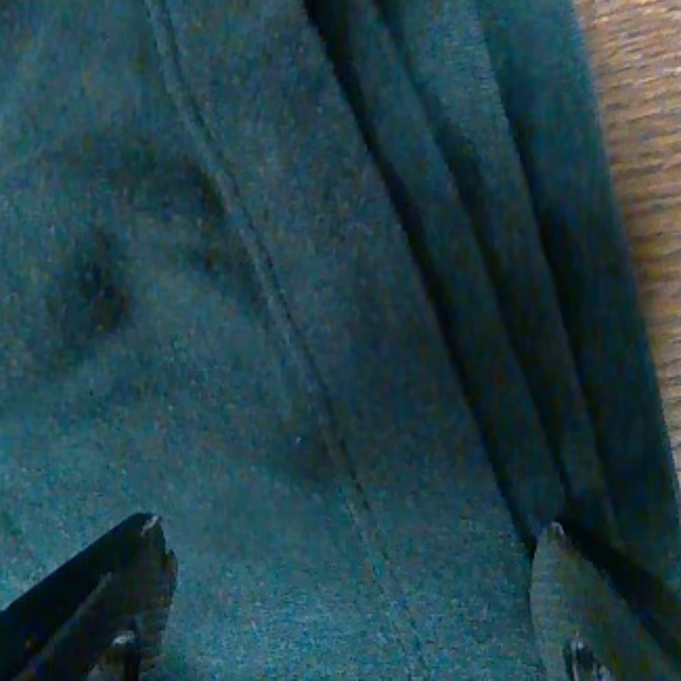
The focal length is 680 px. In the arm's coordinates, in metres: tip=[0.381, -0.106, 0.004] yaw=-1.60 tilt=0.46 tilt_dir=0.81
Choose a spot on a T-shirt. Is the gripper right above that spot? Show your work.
T-shirt: pixel (110, 242)
Spot straight below the gripper: (375, 520)
Error right in the image: about -0.048 m
Error up in the image: about 0.042 m
Image right, in the arm's axes = (cos(yaw), sin(yaw)) = (cos(-1.60), sin(-1.60)) = (-0.029, -1.000)
Image up, in the arm's axes = (-sin(yaw), cos(yaw)) = (1.000, -0.029)
Move = error right * image right + error up * image up = -0.048 * (-0.029, -1.000) + 0.042 * (1.000, -0.029) = (0.043, 0.047) m
Goal = tip + move = (0.381, -0.106) + (0.043, 0.047) = (0.424, -0.059) m
Distance to move = sqrt(0.043^2 + 0.047^2) = 0.064 m
Lined up (within 0.02 m)? 0.064 >= 0.02, so no
